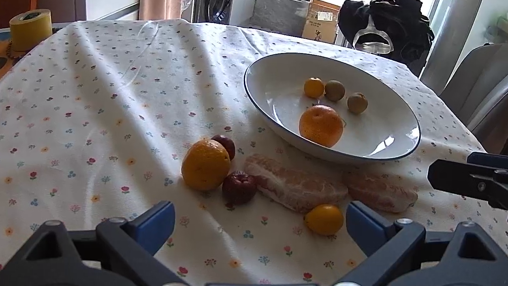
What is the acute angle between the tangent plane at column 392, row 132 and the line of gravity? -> 47 deg
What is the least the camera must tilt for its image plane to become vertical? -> 40 deg
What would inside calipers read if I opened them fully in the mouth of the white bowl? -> 19.4 centimeters
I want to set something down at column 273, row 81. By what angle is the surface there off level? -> 38 deg
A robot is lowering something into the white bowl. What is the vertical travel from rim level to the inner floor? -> 3.3 centimeters
